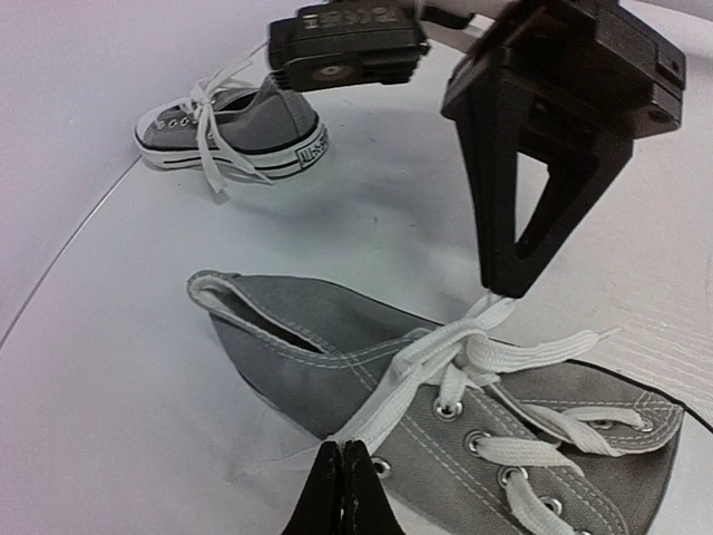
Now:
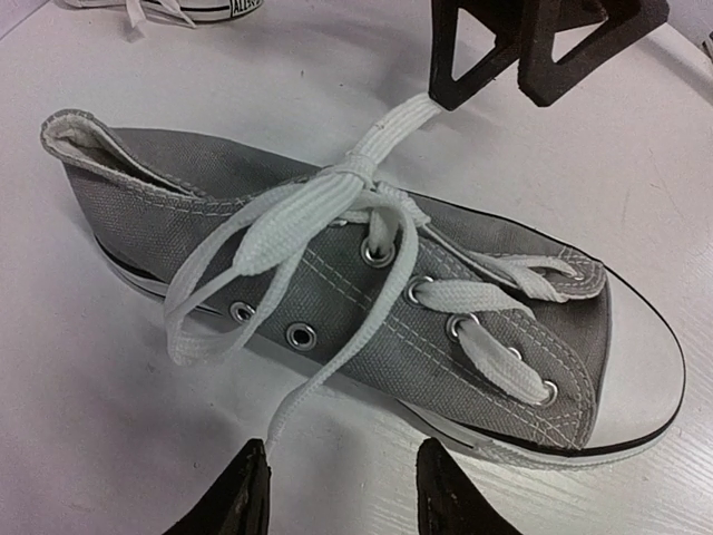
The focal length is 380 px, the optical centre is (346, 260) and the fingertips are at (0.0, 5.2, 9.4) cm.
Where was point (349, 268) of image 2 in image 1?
[423, 419]
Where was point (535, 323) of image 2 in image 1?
[579, 479]
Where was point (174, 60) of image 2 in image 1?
[261, 214]
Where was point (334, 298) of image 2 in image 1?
[408, 441]
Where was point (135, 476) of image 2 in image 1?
out of view
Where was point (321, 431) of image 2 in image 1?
out of view
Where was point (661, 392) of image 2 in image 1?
out of view
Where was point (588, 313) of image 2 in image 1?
[649, 465]
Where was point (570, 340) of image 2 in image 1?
[620, 493]
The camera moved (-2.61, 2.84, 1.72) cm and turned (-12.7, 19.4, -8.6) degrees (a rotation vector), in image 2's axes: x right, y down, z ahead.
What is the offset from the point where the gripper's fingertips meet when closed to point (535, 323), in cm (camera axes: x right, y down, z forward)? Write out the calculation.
Match in image 1: (579, 479)
Lens distortion: too large to triangulate
Depth by eye: about 10.0 cm
Right of the camera: about 5.4 cm
Down from the camera: about 1.8 cm
From the fingertips = (right, down, depth) - fingertips = (5.4, 1.8, 10.0) - (0.0, 5.2, 9.4) = (5.4, -3.4, 0.6) cm
Is that point where the fingertips would close? no
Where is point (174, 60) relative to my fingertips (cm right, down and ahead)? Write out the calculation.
Match in image 1: (261, 214)
Lens distortion: too large to triangulate
Depth by eye: about 20.0 cm
Right of the camera: about -10.9 cm
Down from the camera: about -12.6 cm
From the fingertips = (right, down, depth) - fingertips = (-10.9, -12.6, 20.0) - (0.0, 5.2, 9.4) = (-10.9, -17.8, 10.6) cm
Is that point where the fingertips would close? no
